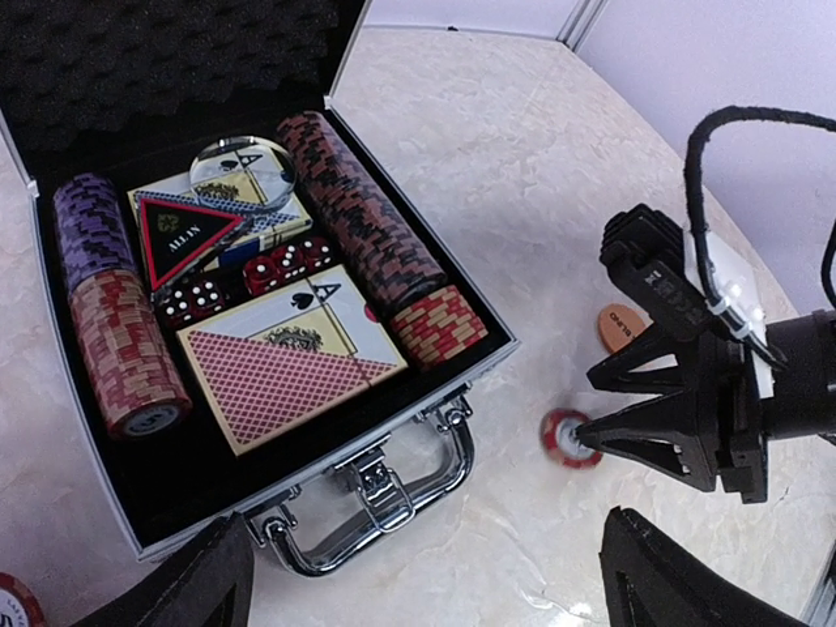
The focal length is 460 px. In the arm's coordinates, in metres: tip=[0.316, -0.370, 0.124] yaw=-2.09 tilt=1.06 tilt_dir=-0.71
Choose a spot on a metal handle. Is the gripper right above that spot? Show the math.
Metal handle: at (389, 502)
Spot straight below the gripper: (349, 560)
Gap right in the image ≈ 0.016 m
Gap up in the image ≈ 0.026 m
Image right, in the arm's axes = (cos(yaw), sin(yaw)) = (cos(-2.09), sin(-2.09)) = (-0.496, -0.868)
Image up, in the arm's axes = (-sin(yaw), cos(yaw)) = (0.868, -0.496)
Move = gap right × image right + gap up × image up = 0.016 × (-0.496, -0.868) + 0.026 × (0.868, -0.496) = (0.015, -0.027) m
Target = tip + move = (0.316, -0.370) + (0.015, -0.027) = (0.331, -0.397) m
Distance to move = √(0.015² + (-0.027)²) = 0.031 m
Lined up (within 0.02 m)? 0.031 ≥ 0.02, so no
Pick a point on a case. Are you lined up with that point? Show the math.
Case: at (120, 88)
Spot straight below the gripper: (349, 560)
Gap right in the image ≈ -0.153 m
Gap up in the image ≈ 0.197 m
Image right, in the arm's axes = (cos(yaw), sin(yaw)) = (cos(-2.09), sin(-2.09)) = (-0.496, -0.868)
Image up, in the arm's axes = (-sin(yaw), cos(yaw)) = (0.868, -0.496)
Move = gap right × image right + gap up × image up = -0.153 × (-0.496, -0.868) + 0.197 × (0.868, -0.496) = (0.247, 0.035) m
Target = tip + move = (0.316, -0.370) + (0.247, 0.035) = (0.563, -0.335) m
Distance to move = √(0.247² + 0.035²) = 0.249 m
Lined up (within 0.02 m)? 0.249 ≥ 0.02, so no
